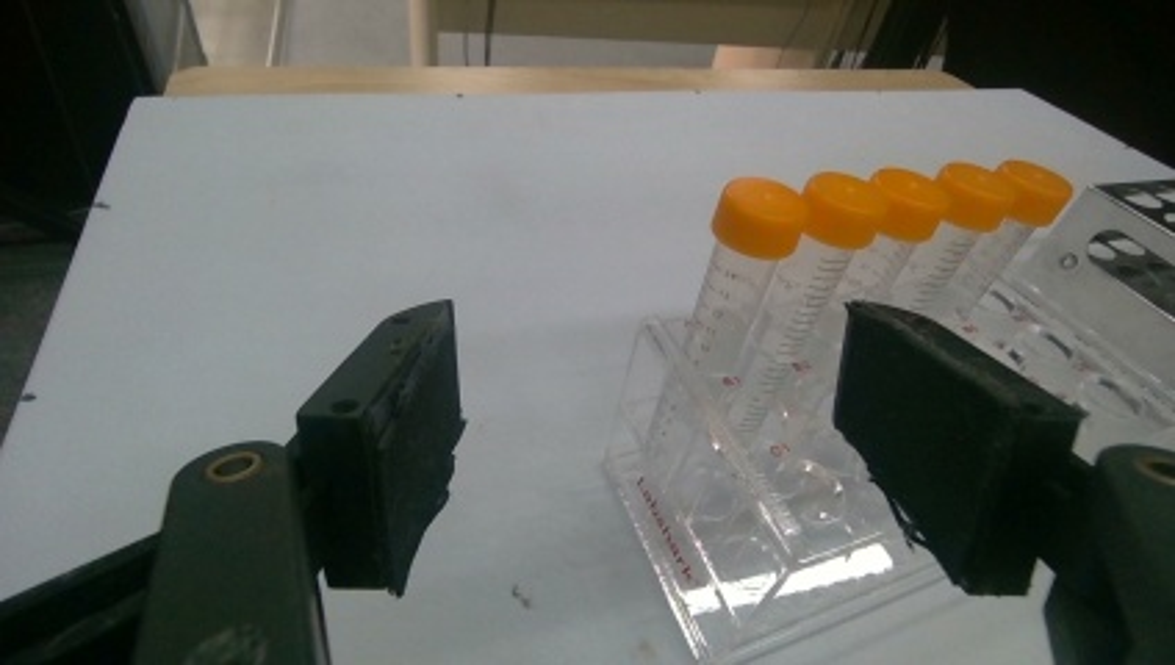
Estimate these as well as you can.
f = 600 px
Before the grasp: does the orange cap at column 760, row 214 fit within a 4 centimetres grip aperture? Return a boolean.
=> True
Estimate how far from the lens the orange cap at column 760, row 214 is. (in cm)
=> Looks like 13.6 centimetres.
